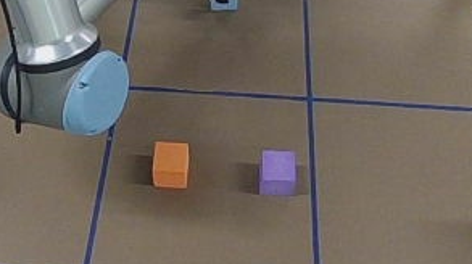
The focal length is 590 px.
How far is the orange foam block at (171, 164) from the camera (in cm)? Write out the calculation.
Edges: (171, 142), (171, 187)
Physical size ≈ 8.6 cm
Size in pixels = 187 - 142 = 45 px
Distance = focal length * physical size / size in pixels = 590 * 8.6 / 45 = 112.8 cm
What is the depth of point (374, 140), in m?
1.179
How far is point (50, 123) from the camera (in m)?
0.809
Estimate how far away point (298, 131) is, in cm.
118.8
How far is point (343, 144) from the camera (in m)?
1.171
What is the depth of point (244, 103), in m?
1.225
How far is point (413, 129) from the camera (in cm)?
118.8
